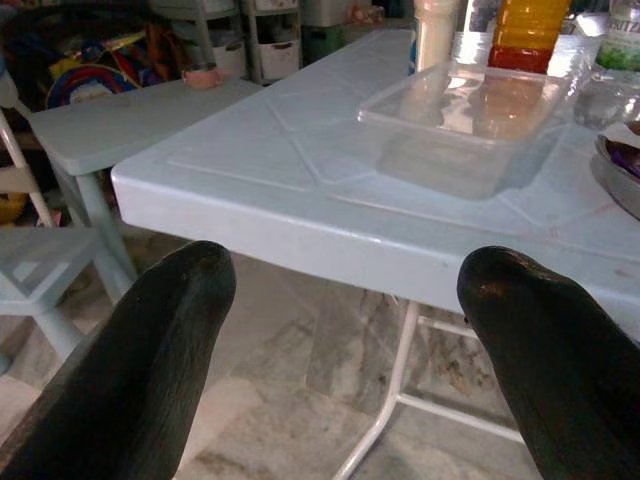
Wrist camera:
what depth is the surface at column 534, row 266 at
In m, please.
0.084 m.
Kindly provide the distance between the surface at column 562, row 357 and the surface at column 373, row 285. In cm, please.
18.5 cm.
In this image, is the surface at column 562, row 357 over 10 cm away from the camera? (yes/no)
No.
